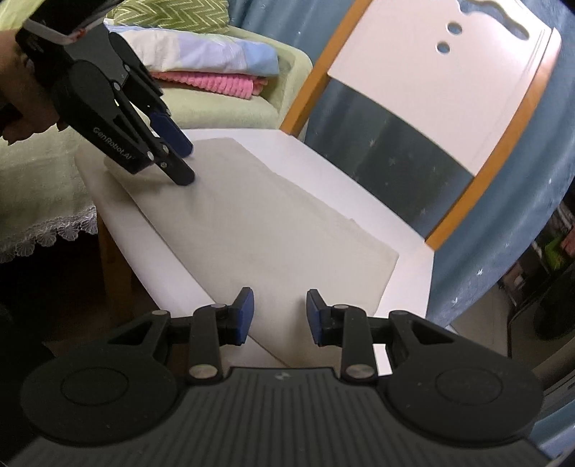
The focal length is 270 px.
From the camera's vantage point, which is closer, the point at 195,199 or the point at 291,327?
the point at 291,327

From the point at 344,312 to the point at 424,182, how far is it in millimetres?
541

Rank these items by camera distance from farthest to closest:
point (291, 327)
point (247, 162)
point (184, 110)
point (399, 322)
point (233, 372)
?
point (184, 110) → point (247, 162) → point (291, 327) → point (399, 322) → point (233, 372)

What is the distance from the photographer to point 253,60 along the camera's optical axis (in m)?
0.423

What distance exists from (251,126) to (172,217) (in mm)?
361

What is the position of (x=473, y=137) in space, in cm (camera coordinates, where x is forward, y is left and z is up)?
(27.4, -24.8, 13.4)

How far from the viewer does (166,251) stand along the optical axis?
161mm

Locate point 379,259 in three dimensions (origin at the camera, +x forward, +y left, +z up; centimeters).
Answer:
(23.2, -8.4, -1.9)

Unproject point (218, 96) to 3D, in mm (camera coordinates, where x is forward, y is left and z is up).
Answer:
(438, 126, 265)

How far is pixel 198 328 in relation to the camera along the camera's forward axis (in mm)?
80

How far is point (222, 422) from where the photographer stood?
4.2 centimetres

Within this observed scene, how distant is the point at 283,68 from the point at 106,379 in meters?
0.595

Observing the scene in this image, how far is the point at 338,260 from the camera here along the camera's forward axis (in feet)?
0.677

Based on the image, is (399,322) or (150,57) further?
(150,57)

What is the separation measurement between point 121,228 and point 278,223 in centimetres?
11.7

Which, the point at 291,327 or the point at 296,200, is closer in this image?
the point at 291,327

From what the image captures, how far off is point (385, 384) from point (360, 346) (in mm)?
17

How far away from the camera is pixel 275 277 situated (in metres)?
0.167

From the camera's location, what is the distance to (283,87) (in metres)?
0.507

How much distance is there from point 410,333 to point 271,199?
17.4 cm

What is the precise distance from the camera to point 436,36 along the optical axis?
24.1 centimetres

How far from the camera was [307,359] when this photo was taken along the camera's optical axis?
134 mm

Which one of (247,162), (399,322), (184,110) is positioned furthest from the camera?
(184,110)
